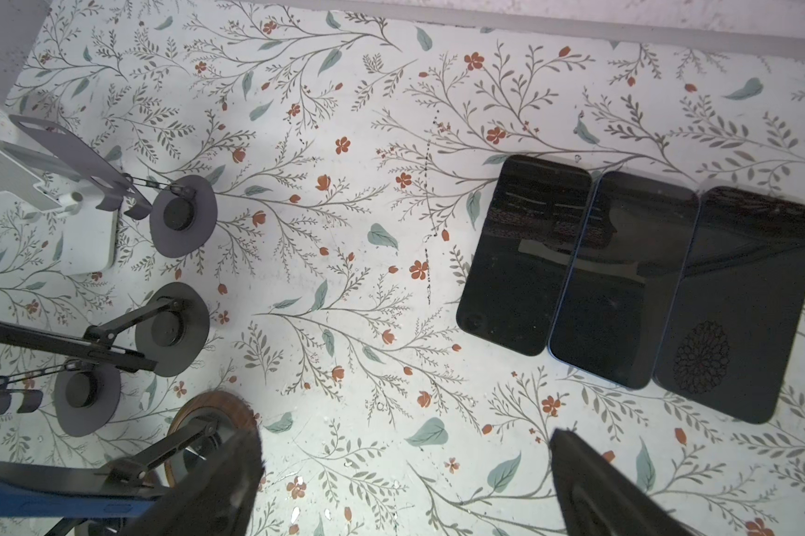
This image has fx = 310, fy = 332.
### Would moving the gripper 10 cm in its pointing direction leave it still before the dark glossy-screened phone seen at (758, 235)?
yes

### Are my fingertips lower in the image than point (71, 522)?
no

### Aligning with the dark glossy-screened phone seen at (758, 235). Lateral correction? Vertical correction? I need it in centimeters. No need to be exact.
right by 25 cm and up by 1 cm

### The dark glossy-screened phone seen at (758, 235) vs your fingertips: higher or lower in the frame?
higher

